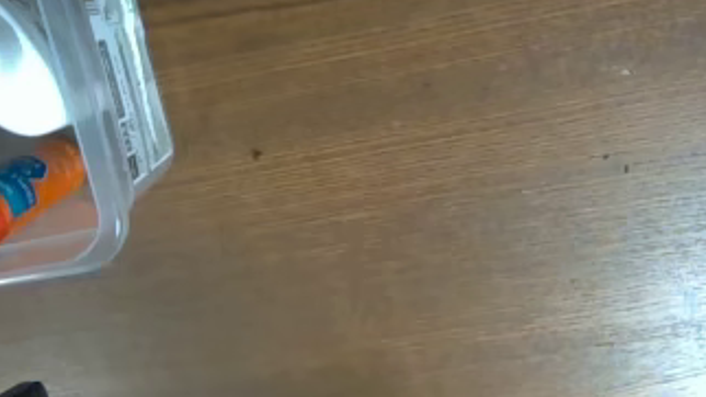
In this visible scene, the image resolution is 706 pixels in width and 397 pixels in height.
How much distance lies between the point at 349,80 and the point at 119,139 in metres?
0.11

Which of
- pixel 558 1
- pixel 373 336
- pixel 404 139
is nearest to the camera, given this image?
pixel 558 1

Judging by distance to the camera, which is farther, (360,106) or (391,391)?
(391,391)

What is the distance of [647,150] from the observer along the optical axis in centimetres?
32.8

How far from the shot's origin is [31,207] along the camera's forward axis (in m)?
0.29

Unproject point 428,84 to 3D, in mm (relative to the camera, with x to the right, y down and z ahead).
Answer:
(35, -53, 328)

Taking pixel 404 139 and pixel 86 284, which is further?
pixel 86 284

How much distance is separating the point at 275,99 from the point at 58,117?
0.11 meters

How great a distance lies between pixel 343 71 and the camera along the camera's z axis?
329 millimetres

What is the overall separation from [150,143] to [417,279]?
0.472 ft

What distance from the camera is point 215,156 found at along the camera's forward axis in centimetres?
34.6

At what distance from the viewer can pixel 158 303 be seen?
373 mm

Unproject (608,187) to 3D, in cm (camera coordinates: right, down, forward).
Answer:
(12.2, -0.5, 33.5)

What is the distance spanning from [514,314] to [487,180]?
0.07m

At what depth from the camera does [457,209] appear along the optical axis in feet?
1.13

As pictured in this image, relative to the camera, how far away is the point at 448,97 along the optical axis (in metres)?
0.33

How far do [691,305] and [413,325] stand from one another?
0.14 metres

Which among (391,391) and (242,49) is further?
(391,391)

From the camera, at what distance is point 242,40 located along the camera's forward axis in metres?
0.33

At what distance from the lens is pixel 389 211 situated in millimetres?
348

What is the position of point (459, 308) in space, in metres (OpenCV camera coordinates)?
(0.054, 0.055, 0.360)

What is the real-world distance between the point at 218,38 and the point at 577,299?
21.6 cm

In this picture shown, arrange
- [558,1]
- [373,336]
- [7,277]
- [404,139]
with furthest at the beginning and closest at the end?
[373,336] > [404,139] > [558,1] > [7,277]
